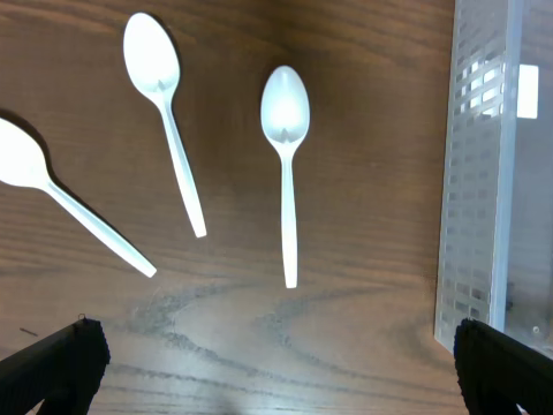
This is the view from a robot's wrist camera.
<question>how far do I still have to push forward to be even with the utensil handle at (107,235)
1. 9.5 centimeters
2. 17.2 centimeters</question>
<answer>2.</answer>
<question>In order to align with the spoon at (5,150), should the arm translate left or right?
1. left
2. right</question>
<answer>1.</answer>
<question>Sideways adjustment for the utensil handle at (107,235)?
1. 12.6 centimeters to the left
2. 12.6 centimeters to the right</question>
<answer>1.</answer>
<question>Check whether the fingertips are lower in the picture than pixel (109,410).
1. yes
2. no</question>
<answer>2.</answer>
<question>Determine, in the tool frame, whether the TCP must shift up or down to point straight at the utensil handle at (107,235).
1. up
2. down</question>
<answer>2.</answer>
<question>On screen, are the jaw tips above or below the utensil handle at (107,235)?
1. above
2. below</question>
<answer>2.</answer>
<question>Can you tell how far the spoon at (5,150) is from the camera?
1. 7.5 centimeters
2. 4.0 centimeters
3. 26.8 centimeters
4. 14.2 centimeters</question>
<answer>3.</answer>
